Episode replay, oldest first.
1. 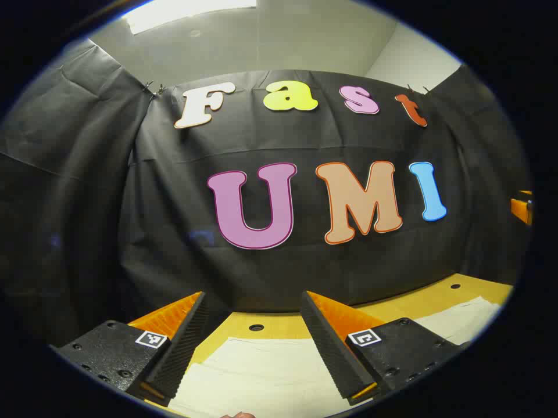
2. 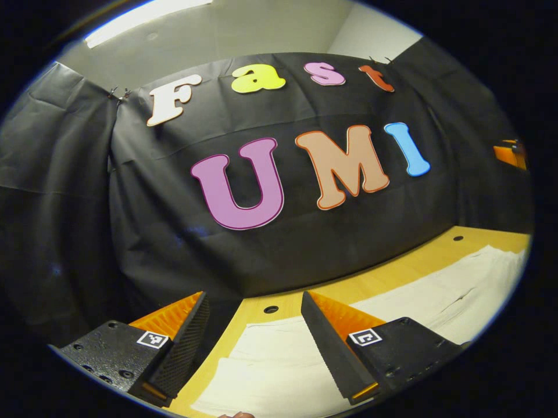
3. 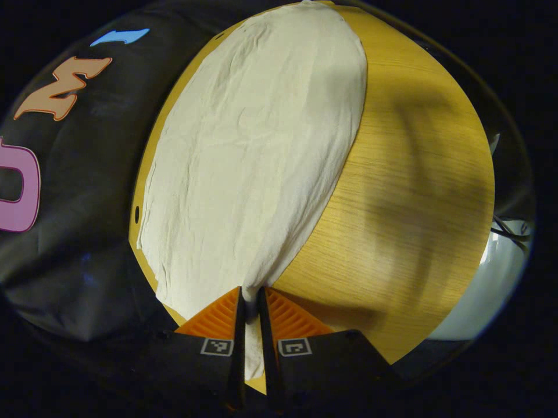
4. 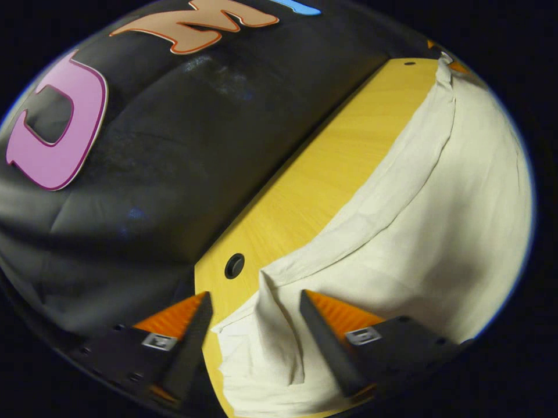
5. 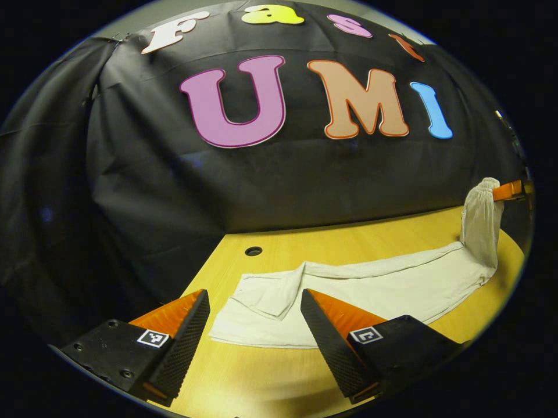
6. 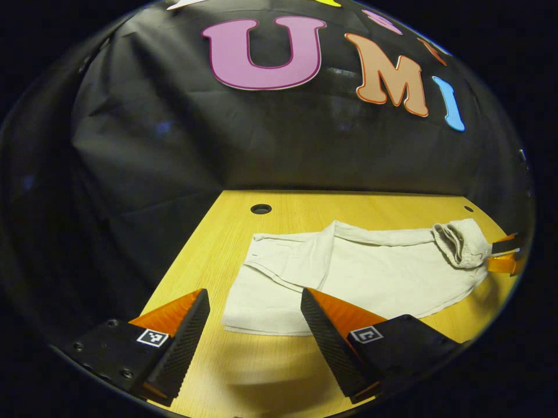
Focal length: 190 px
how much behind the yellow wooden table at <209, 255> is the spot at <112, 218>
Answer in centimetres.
13.9 cm.
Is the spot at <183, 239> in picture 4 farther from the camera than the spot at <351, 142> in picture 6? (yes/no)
No.
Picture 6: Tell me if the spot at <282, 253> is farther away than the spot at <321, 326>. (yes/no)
Yes.
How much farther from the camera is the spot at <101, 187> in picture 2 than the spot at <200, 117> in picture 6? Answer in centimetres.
12.3 cm.
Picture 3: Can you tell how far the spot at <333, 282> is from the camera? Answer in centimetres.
11.3 cm.
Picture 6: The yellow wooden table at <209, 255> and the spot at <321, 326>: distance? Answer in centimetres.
26.2 cm.
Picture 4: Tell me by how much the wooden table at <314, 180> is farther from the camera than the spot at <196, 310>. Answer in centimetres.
20.0 cm.
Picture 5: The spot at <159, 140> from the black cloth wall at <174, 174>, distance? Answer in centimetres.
14.4 cm.
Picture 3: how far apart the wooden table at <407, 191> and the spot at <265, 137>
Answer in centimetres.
13.0 cm.
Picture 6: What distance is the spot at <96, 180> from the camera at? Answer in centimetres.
38.6 cm.
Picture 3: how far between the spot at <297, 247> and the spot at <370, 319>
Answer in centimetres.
8.2 cm.
